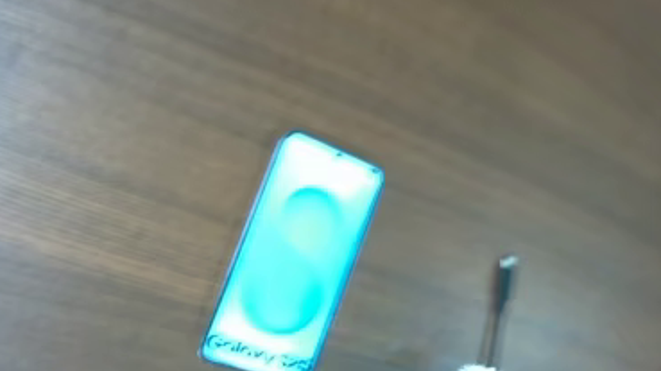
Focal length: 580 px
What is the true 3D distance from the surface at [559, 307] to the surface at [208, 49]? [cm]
Just about 31.2 centimetres.
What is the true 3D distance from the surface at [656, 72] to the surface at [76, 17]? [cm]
Just about 42.5 centimetres.
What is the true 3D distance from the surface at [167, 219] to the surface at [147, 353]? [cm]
Just about 7.8 centimetres.
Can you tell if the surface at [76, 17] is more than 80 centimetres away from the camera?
No.
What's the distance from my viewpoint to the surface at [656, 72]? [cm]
The surface at [656, 72] sits about 46.0 centimetres away.
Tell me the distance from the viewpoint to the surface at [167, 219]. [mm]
Maybe 343 millimetres.
